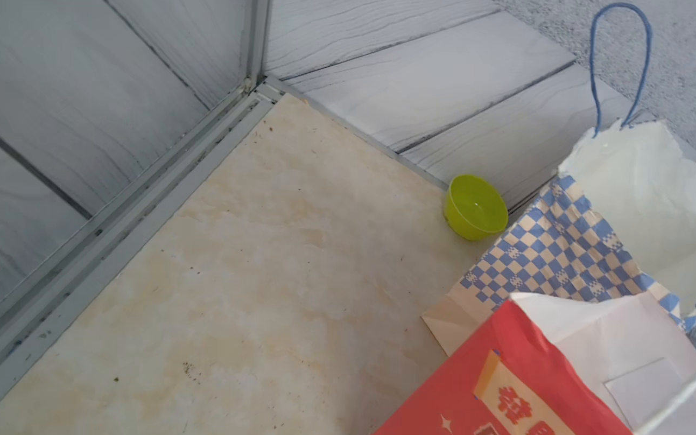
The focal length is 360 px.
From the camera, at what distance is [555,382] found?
0.140m

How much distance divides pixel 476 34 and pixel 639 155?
256 mm

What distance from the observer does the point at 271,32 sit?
1.957 ft

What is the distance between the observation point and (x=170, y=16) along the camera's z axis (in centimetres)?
44.1

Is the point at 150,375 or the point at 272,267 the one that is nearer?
the point at 150,375

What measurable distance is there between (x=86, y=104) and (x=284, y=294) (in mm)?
254

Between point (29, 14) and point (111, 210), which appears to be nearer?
point (29, 14)

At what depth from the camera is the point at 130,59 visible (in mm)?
410

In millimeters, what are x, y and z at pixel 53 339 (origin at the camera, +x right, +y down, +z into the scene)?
(-267, 107, 343)

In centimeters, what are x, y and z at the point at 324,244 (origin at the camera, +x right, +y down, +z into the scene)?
(-2.9, 3.8, 49.0)

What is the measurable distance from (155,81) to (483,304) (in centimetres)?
44.5

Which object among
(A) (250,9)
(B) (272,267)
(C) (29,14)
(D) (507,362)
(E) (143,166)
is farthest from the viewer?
(A) (250,9)

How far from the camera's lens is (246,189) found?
1.653 feet

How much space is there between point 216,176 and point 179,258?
12.3 centimetres

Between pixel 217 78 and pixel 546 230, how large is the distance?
484 mm

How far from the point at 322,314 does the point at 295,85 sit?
0.384 meters

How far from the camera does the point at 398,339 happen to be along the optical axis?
0.440m

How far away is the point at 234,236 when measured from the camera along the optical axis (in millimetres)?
456

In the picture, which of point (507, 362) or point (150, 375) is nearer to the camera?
point (507, 362)

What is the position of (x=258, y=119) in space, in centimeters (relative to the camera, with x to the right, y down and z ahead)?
(-13.2, -13.3, 58.7)

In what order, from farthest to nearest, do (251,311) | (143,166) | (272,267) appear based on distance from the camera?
(143,166)
(272,267)
(251,311)

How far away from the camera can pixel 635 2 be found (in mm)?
417

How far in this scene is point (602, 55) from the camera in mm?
459
